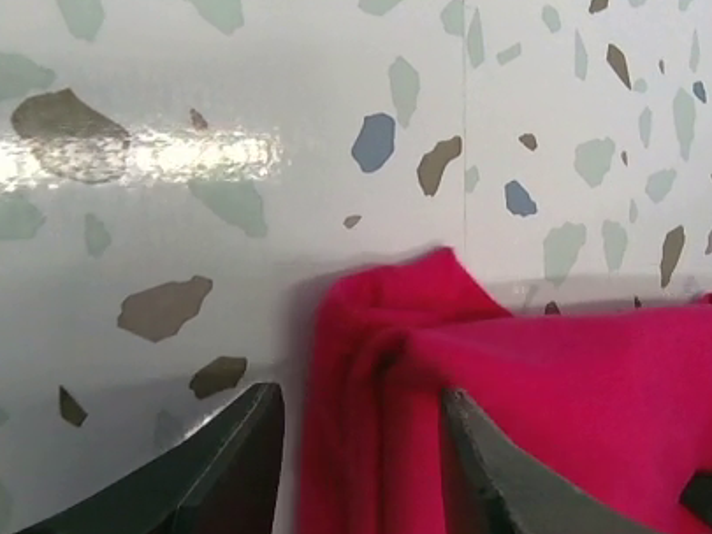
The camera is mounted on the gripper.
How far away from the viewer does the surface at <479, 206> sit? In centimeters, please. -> ~19.6 cm
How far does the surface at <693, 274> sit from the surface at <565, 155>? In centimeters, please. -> ~9.7 cm
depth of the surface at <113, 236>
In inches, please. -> ~5.5 in
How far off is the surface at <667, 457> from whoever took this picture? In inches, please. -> ~9.4 in
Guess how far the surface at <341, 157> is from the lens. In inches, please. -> ~6.6 in
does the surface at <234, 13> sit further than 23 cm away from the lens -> no
